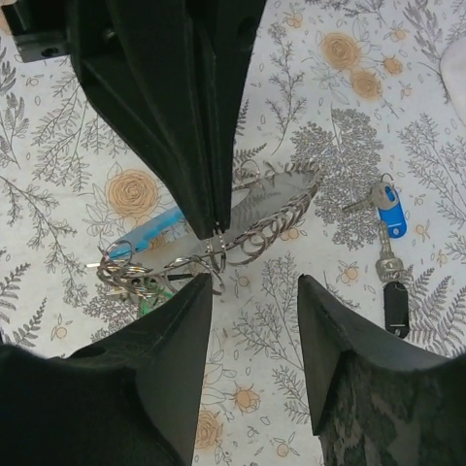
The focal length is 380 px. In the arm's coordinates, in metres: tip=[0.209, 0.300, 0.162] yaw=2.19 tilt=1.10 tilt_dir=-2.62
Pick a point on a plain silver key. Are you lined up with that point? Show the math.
Plain silver key: pixel (389, 266)
Spot straight below the gripper: (221, 302)
Error right in the image ~ 0.144 m
Error up in the image ~ 0.031 m
Image right, in the arm's axes = (cos(yaw), sin(yaw)) = (cos(2.19), sin(2.19)) = (-0.580, 0.814)
Image up, in the arm's axes = (-sin(yaw), cos(yaw)) = (-0.814, -0.580)
Move = error right * image right + error up * image up = 0.144 * (-0.580, 0.814) + 0.031 * (-0.814, -0.580) = (-0.109, 0.099) m
Goal = tip + move = (0.209, 0.300) + (-0.109, 0.099) = (0.100, 0.399) m
Distance to move = sqrt((-0.109)**2 + 0.099**2) = 0.147 m
Lined up (within 0.02 m)? 0.147 >= 0.02, so no
